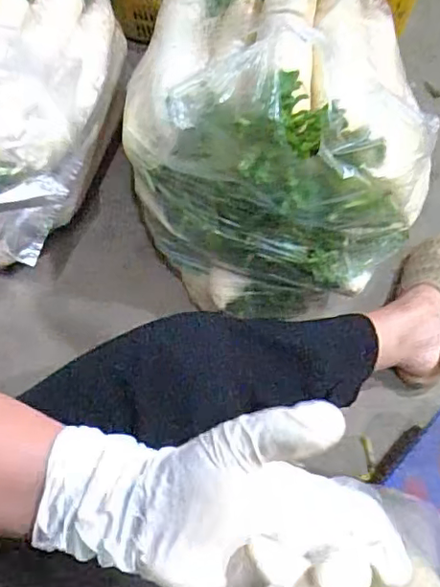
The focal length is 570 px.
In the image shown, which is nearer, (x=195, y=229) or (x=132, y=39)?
(x=195, y=229)

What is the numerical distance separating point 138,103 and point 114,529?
54.1 cm

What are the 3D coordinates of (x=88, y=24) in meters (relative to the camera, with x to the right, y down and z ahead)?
(-0.178, -0.365, 0.748)

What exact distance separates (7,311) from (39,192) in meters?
0.276

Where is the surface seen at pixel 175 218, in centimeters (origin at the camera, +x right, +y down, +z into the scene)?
(-5.6, -9.5, 71.8)

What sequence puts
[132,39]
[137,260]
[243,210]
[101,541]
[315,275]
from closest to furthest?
[101,541], [243,210], [315,275], [137,260], [132,39]

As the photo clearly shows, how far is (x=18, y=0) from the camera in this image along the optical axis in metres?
0.707

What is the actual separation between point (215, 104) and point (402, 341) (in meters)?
0.401

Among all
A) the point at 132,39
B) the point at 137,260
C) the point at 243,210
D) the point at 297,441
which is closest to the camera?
the point at 297,441

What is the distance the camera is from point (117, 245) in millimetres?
905

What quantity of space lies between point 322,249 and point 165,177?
0.678ft

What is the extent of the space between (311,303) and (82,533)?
621 mm

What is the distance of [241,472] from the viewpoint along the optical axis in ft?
1.004

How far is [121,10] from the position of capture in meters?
1.020

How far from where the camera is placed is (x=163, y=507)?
0.971ft

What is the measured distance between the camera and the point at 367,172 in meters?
0.578

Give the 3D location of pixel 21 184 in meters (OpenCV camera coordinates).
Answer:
(-0.234, -0.129, 0.659)

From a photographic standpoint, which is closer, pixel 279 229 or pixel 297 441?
pixel 297 441

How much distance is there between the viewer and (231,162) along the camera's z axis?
585 mm

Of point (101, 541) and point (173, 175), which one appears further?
point (173, 175)

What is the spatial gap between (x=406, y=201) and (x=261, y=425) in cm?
44.0

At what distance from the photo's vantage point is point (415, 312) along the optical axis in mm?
772

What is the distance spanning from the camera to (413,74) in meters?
1.196
